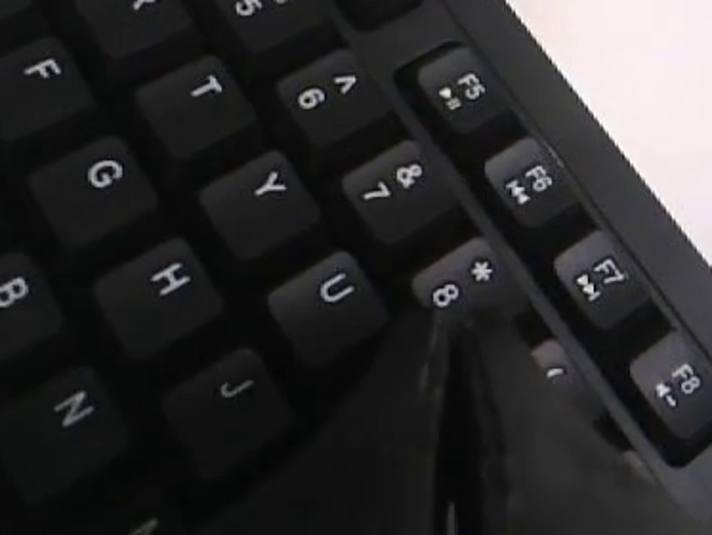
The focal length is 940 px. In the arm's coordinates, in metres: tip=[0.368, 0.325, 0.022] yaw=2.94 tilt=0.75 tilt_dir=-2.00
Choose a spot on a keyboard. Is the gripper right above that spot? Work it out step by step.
Keyboard: pixel (186, 104)
Spot straight below the gripper: (423, 436)
Error right in the image ≈ -0.038 m
Error up in the image ≈ 0.048 m
Image right, in the arm's axes = (cos(yaw), sin(yaw)) = (cos(2.94), sin(2.94)) = (-0.980, 0.200)
Image up, in the arm's axes = (-sin(yaw), cos(yaw)) = (-0.200, -0.980)
Move = error right × image right + error up × image up = -0.038 × (-0.980, 0.200) + 0.048 × (-0.200, -0.980) = (0.028, -0.055) m
Target = tip + move = (0.368, 0.325) + (0.028, -0.055) = (0.396, 0.270) m
Length of the move = √(0.028² + (-0.055)²) = 0.062 m
Lined up (within 0.02 m)? 0.062 ≥ 0.02, so no
